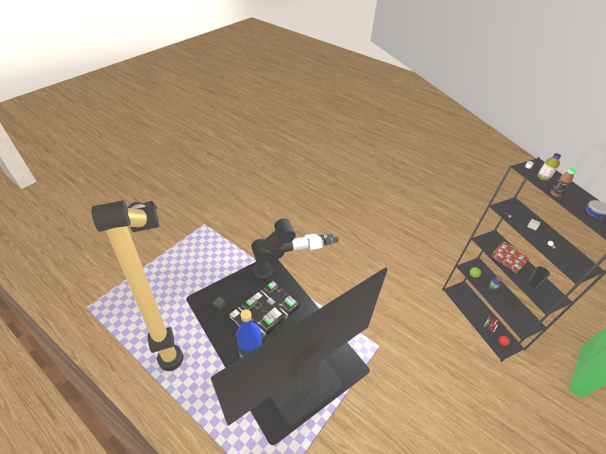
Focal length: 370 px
Depth-wise, the book @ (267, 308) exceeds the monitor @ (298, 359) by 0.4 m.
From where the picture was taken, the bottle @ (248, 334) is about 1.1 m away.
Looking at the surface at (257, 278) and the surface at (334, 424), the one further back is the surface at (334, 424).
The surface at (572, 425) appears at a camera distance of 2.1 m.
Judging by eye, the surface at (563, 394) is 2.2 m from the camera.
The range from the camera to the surface at (362, 303) is 1.1 m.
The depth of the surface at (298, 391) is 1.2 m.
